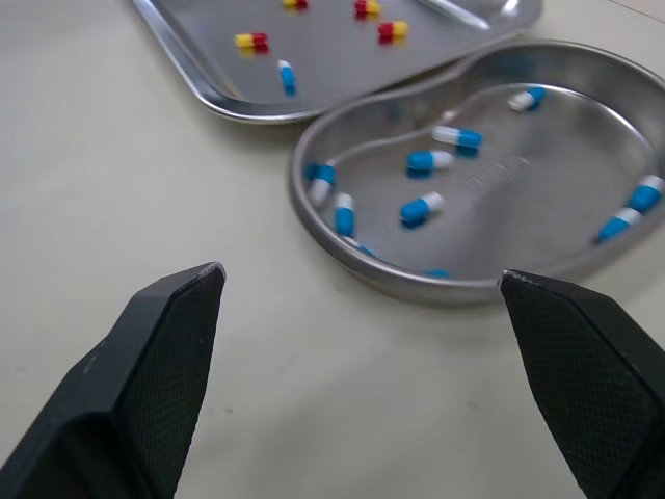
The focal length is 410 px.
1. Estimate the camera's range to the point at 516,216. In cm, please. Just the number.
17
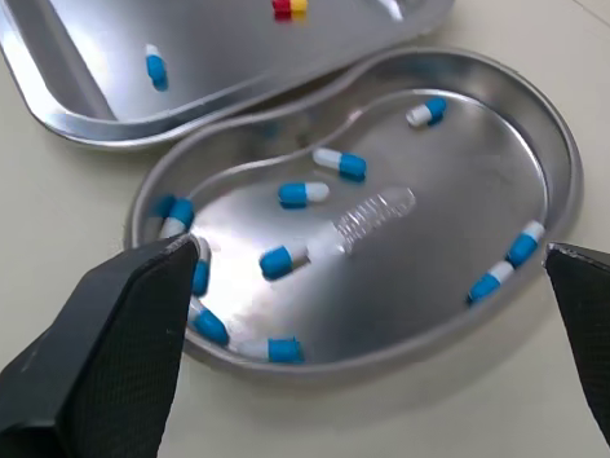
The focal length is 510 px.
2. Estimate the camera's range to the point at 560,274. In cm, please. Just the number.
9
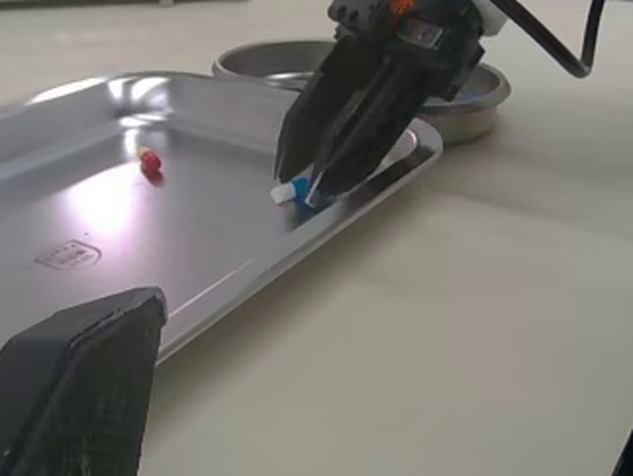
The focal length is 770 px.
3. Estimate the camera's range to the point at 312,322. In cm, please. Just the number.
25
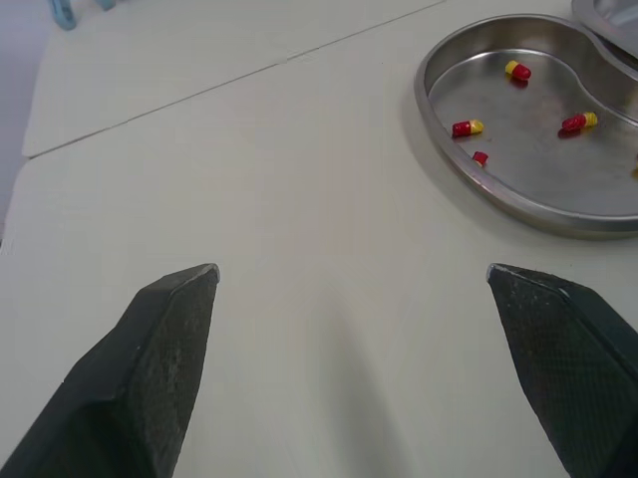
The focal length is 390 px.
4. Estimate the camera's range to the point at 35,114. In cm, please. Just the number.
36
